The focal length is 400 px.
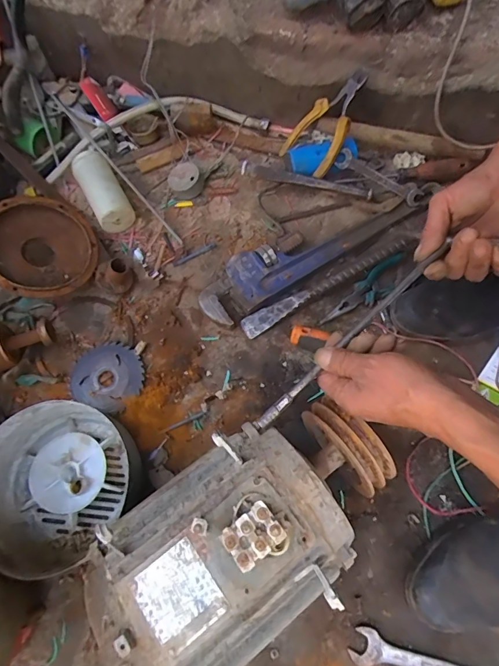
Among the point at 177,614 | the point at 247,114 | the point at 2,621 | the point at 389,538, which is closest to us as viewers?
the point at 177,614

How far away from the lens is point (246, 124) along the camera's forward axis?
670 mm

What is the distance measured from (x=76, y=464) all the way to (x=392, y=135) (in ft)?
2.157

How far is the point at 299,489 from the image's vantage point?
0.338 meters

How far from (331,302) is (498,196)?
243 mm

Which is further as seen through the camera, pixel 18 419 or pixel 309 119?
pixel 309 119

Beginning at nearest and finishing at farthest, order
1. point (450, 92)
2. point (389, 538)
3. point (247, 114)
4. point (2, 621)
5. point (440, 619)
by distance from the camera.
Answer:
point (2, 621) → point (440, 619) → point (389, 538) → point (450, 92) → point (247, 114)

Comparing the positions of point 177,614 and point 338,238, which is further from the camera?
point 338,238

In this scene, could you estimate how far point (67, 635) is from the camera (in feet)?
1.472

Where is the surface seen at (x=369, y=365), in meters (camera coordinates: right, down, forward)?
(0.102, 0.028, 0.340)

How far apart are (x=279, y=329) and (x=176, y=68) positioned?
1.458ft

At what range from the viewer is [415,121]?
0.626 metres

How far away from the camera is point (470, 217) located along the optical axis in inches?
16.27

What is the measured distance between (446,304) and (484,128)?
0.310 metres

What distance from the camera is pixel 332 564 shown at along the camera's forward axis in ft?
1.134

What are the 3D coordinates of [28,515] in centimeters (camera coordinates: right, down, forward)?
(-27.0, 22.3, 48.9)

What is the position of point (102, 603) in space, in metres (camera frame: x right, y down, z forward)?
(-0.117, 0.215, 0.317)

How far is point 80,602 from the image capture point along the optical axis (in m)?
0.452

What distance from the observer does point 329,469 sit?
0.406 metres

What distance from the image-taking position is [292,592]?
0.330m

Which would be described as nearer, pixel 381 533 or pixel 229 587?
pixel 229 587

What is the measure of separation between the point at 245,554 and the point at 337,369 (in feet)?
0.575

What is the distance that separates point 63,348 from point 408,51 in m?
0.643
